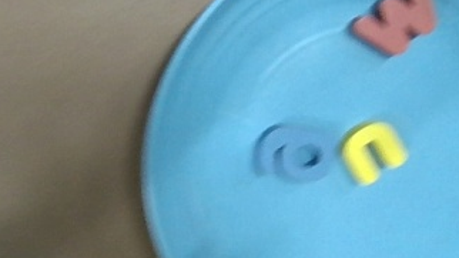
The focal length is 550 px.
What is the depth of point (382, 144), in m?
0.244
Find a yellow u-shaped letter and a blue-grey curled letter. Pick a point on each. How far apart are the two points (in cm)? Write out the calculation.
Yellow u-shaped letter: at (359, 153), depth ≈ 24.4 cm
Blue-grey curled letter: at (294, 153), depth ≈ 24.5 cm
Gap across the image ≈ 2.9 cm
Depth gap = 24.5 - 24.4 = 0.1 cm
Straight-line distance = sqrt(gap across the image^2 + depth gap^2) = sqrt(2.9^2 + 0.1^2) = 2.9 cm
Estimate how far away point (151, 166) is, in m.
0.223
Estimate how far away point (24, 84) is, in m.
0.240
